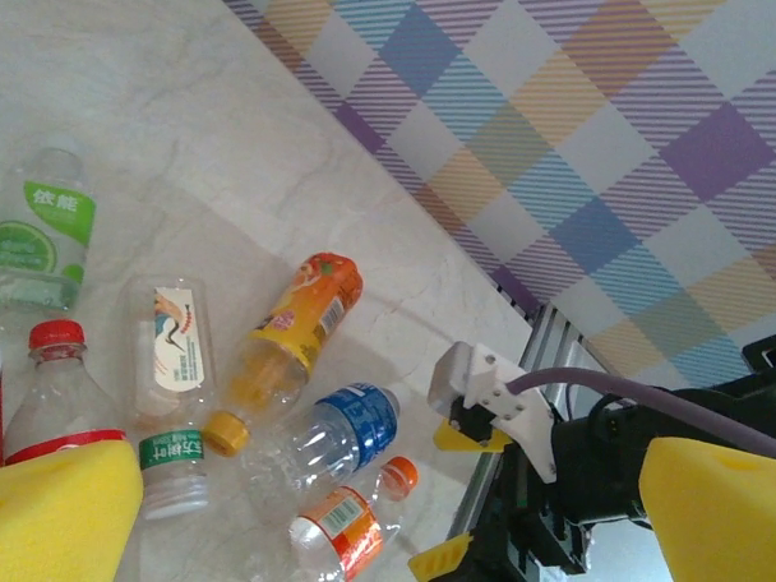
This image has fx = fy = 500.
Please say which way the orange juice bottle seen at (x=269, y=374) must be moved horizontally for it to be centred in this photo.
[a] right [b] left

[a]

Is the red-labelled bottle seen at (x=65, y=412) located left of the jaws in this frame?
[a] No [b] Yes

[b]

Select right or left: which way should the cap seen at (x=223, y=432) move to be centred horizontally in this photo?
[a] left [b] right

[b]

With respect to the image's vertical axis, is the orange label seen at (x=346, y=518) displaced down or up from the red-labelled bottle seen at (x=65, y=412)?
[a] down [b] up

[a]

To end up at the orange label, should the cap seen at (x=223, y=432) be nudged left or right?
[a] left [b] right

[b]

